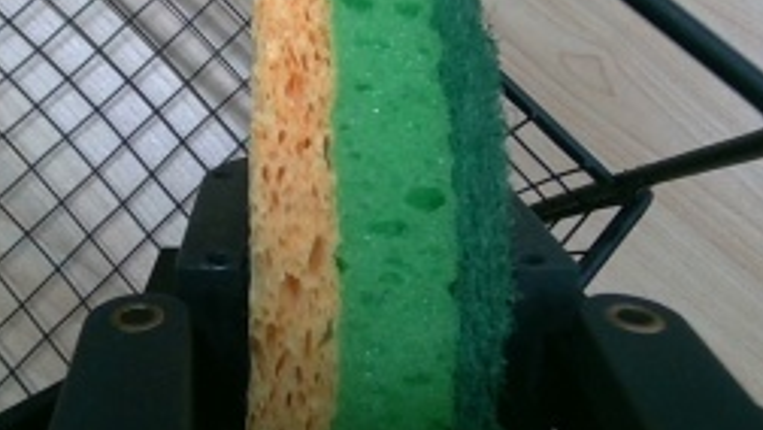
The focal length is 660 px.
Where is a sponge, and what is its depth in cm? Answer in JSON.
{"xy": [379, 283], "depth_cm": 6.5}
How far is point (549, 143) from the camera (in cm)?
20.6
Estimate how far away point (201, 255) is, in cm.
7.9
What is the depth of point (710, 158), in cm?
9.9
